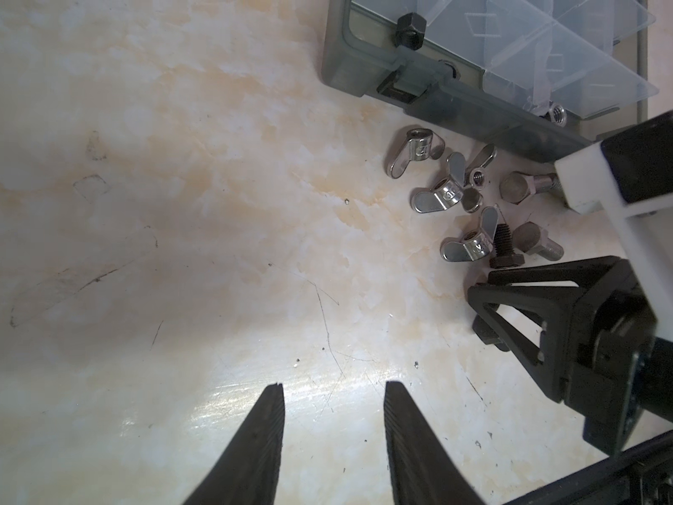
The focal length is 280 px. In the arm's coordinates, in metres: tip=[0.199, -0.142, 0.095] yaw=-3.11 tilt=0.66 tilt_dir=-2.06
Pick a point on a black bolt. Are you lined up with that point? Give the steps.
Black bolt: at (505, 260)
Going straight down, the gripper lands at: (280, 344)
Offset right in the picture ≈ 0.177 m
Offset up in the picture ≈ 0.049 m
Picture right, in the arm's axes = (cos(yaw), sin(yaw)) = (cos(-3.11), sin(-3.11)) = (-1.000, -0.032)
Picture up, in the arm's axes = (-sin(yaw), cos(yaw)) = (0.032, -1.000)
Move = offset right * picture right + offset up * picture up = 0.177 * (-1.000, -0.032) + 0.049 * (0.032, -1.000) = (-0.175, -0.055) m
Target = tip + move = (0.199, -0.142) + (-0.175, -0.055) = (0.024, -0.197) m
Length of the move = sqrt((-0.175)^2 + (-0.055)^2) = 0.183 m
Lined up (within 0.02 m)? 0.183 >= 0.02, so no
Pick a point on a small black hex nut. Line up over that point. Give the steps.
Small black hex nut: at (409, 32)
Going straight down, the gripper lands at: (280, 344)
Offset right in the picture ≈ 0.083 m
Offset up in the picture ≈ 0.197 m
Picture right, in the arm's axes = (cos(yaw), sin(yaw)) = (cos(-3.11), sin(-3.11)) = (-1.000, -0.032)
Picture up, in the arm's axes = (-sin(yaw), cos(yaw)) = (0.032, -1.000)
Move = offset right * picture right + offset up * picture up = 0.083 * (-1.000, -0.032) + 0.197 * (0.032, -1.000) = (-0.077, -0.200) m
Target = tip + move = (0.199, -0.142) + (-0.077, -0.200) = (0.122, -0.342) m
Length of the move = sqrt((-0.077)^2 + (-0.200)^2) = 0.214 m
Lined up already (within 0.02 m)? 0.214 >= 0.02, so no
